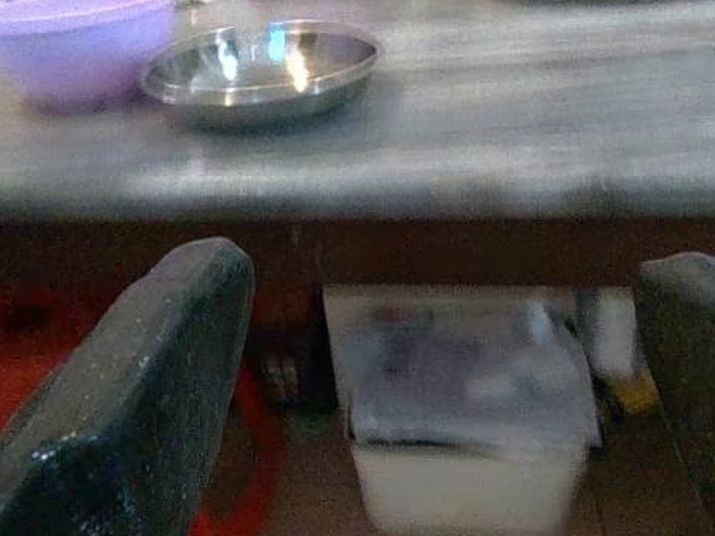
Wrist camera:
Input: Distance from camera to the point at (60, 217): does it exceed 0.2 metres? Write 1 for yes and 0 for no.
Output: 1
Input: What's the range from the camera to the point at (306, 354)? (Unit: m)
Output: Looks like 1.075 metres.
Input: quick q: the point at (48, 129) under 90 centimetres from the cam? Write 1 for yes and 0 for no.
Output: 1
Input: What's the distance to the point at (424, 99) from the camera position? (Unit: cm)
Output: Depth: 39.3 centimetres.
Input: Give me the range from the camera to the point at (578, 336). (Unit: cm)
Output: Its depth is about 87.9 centimetres.
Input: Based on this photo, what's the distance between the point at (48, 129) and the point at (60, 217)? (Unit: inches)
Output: About 4.0 inches apart.
